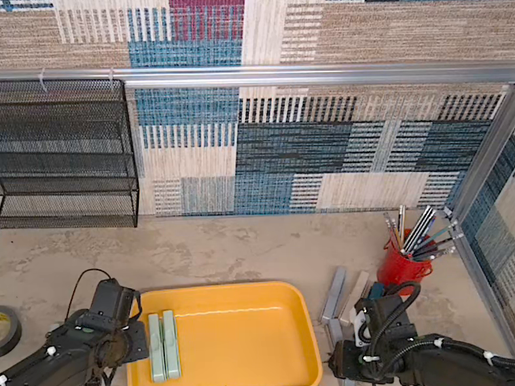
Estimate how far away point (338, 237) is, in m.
1.199
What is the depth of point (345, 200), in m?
1.248
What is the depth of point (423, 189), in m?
1.221
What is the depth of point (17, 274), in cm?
113.3
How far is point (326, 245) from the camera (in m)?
1.191
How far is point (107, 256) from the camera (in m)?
1.168
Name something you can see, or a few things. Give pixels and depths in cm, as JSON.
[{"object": "black wire mesh shelf", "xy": [31, 153], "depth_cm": 111.0}]
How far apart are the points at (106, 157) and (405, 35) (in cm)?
65.5
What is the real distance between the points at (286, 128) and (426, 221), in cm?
35.4
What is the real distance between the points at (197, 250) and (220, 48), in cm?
44.5
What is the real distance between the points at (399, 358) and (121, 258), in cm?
67.9
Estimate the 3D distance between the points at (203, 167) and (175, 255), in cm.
21.5
